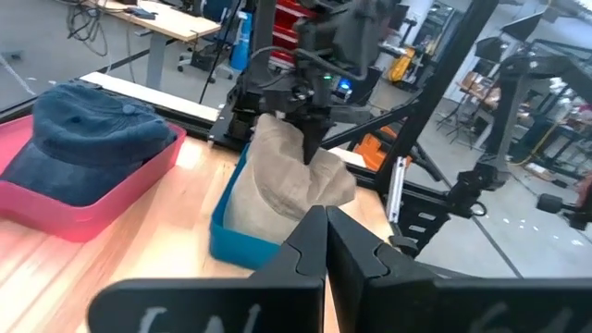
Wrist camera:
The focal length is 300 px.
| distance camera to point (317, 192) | 45.4 centimetres |
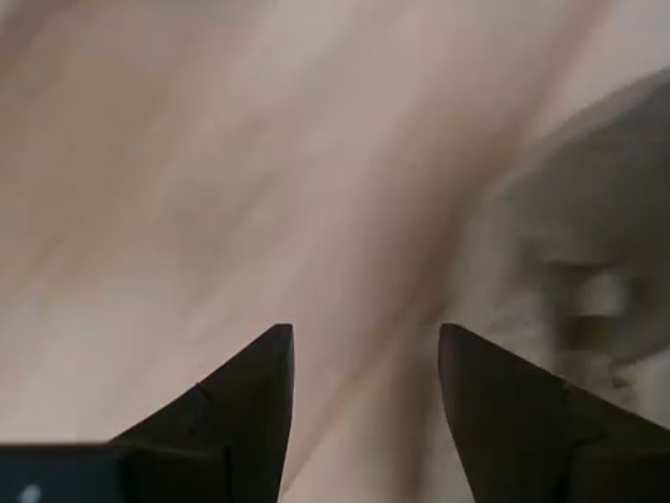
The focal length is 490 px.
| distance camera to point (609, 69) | 19.0 centimetres |
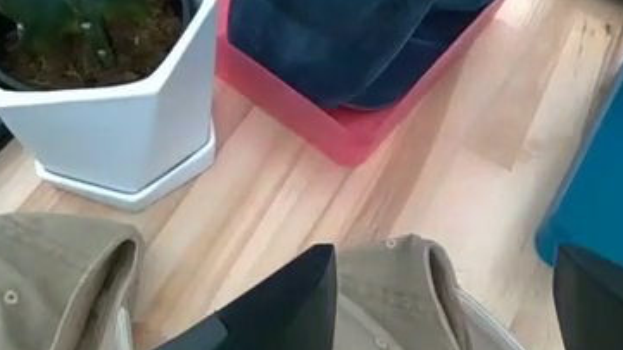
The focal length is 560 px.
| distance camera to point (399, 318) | 37.3 centimetres |
